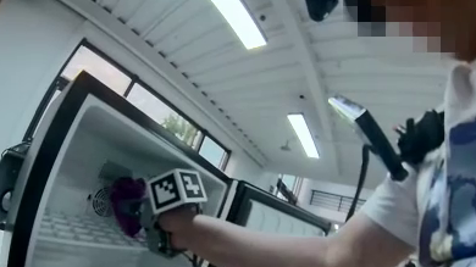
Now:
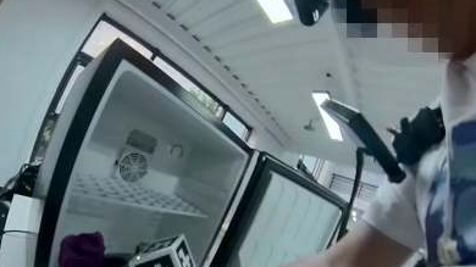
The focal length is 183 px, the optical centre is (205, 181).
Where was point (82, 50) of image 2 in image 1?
[61, 74]
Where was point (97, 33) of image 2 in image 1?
[76, 58]
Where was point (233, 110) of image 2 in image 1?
[212, 134]
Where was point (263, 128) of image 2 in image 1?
[241, 151]
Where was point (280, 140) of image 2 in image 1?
[258, 162]
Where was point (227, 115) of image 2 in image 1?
[206, 140]
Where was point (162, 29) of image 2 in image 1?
[141, 56]
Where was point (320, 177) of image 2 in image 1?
[300, 195]
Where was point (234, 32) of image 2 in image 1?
[211, 59]
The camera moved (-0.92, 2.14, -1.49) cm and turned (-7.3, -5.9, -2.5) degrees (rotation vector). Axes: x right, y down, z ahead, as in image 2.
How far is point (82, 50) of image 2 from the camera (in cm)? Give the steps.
Same point in image 1: (61, 74)
Lens distortion: too large to triangulate
Depth ≈ 170.8 cm
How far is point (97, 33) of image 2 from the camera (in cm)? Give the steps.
Same point in image 1: (76, 58)
Lens distortion: too large to triangulate
Depth ≈ 174.1 cm
